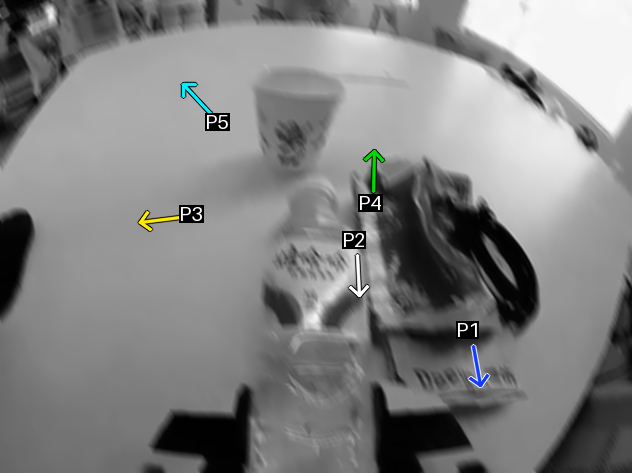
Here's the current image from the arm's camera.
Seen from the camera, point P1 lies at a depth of 13.9 cm.
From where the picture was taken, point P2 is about 12.3 cm away.
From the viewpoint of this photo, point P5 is 36.3 cm away.
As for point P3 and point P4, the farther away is point P4.
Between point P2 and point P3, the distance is 17.6 cm.
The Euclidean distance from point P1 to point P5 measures 49.8 cm.
